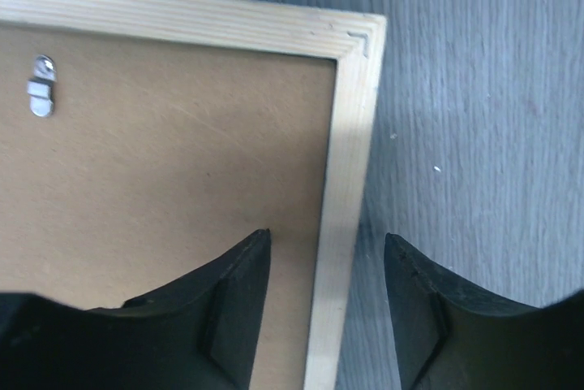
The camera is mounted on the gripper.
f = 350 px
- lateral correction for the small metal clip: left
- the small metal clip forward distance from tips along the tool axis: 4.3 cm
